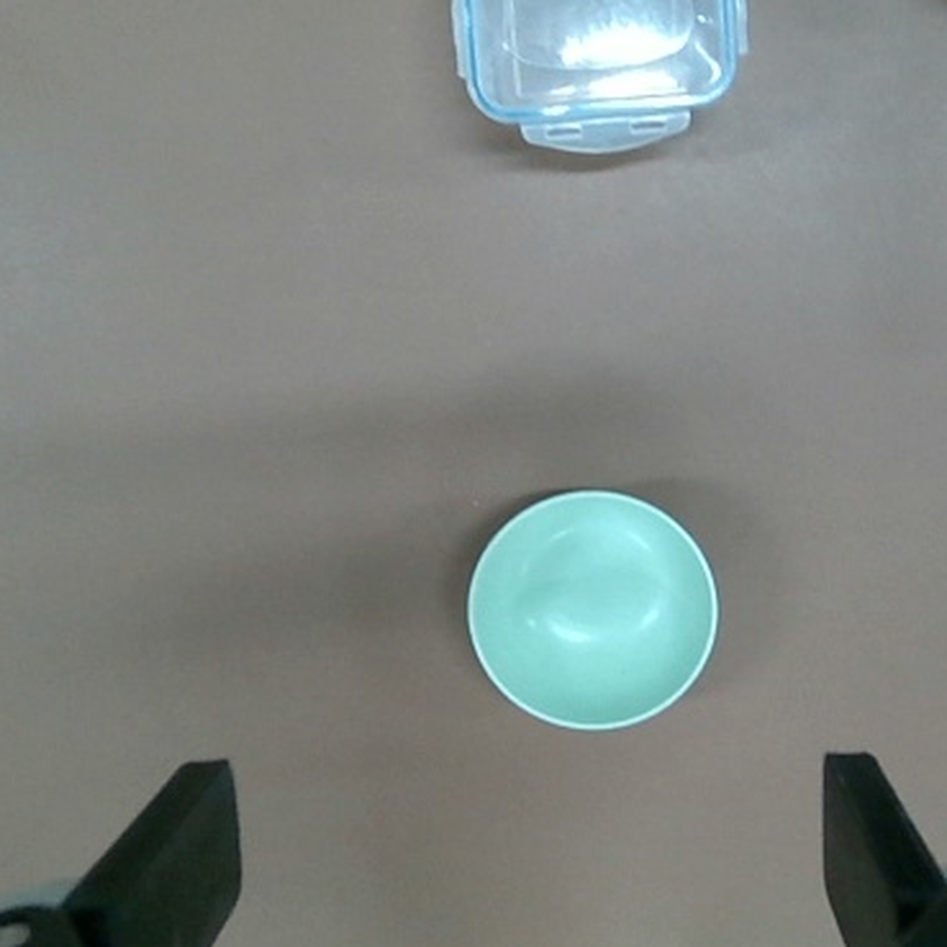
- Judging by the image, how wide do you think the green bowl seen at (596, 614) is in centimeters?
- about 13.9 centimetres
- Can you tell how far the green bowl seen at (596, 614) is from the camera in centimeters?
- about 58.5 centimetres
